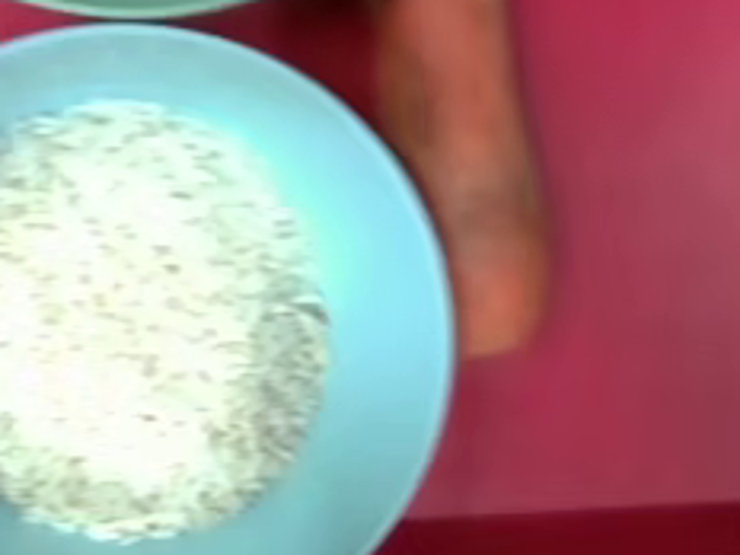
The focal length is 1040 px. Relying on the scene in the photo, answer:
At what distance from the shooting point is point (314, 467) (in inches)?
8.69

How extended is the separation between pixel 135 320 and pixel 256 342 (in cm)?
2.6

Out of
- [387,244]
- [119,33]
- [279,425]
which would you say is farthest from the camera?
[279,425]

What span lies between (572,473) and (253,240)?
4.27 inches

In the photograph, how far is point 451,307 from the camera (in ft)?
0.65

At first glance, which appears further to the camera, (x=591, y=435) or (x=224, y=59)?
(x=591, y=435)

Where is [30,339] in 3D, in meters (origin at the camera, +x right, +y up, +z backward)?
(-0.071, -0.013, -0.211)

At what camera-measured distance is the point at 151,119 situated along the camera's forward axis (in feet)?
0.70

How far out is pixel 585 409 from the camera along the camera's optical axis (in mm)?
266

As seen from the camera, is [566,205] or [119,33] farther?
[566,205]

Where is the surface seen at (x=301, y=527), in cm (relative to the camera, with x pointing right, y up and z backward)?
(-1.5, -5.3, -21.4)

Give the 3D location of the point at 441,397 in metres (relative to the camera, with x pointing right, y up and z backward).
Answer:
(0.014, -0.023, -0.200)

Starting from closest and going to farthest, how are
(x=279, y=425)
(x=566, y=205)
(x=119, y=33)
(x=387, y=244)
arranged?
(x=119, y=33)
(x=387, y=244)
(x=279, y=425)
(x=566, y=205)

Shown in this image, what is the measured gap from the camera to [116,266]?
0.21 meters

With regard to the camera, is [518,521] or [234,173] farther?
[518,521]

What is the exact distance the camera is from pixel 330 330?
224mm

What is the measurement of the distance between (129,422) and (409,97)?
0.09m

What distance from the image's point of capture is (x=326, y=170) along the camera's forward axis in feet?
0.66

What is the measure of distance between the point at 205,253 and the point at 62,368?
0.04 m

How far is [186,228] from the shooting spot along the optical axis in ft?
0.72

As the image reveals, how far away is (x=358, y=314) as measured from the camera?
0.710ft

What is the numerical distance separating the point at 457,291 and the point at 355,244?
2.3 centimetres

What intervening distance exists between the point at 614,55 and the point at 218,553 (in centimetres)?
14.7
